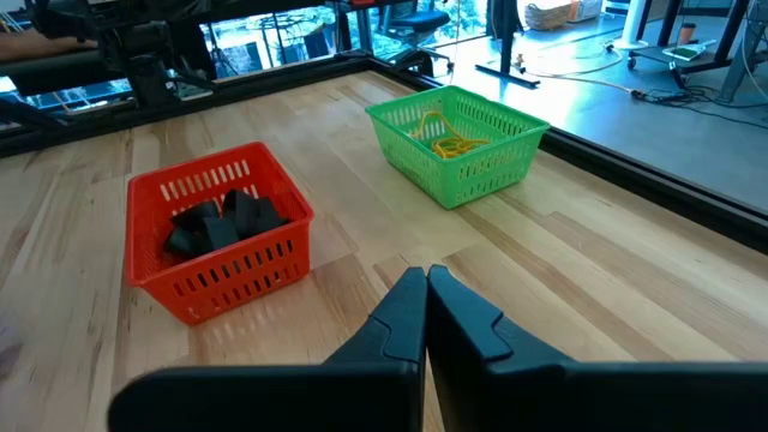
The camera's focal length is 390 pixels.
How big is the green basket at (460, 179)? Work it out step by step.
True size ≈ 13.0 cm
Edge pixels: (394, 164), (522, 113)
Size in pixels = √((522 - 394)² + (164 - 113)²) = 138 px
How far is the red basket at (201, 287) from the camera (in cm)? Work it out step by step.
True size ≈ 11.3 cm
Edge pixels: (126, 262), (310, 207)
Size in pixels = √((310 - 126)² + (262 - 207)²) = 192 px
Depth = focal length × true size / size in pixels = 390 × 11.3 / 192 = 23.0 cm
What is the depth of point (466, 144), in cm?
42.5
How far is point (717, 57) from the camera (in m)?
2.781
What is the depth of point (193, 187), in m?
0.344
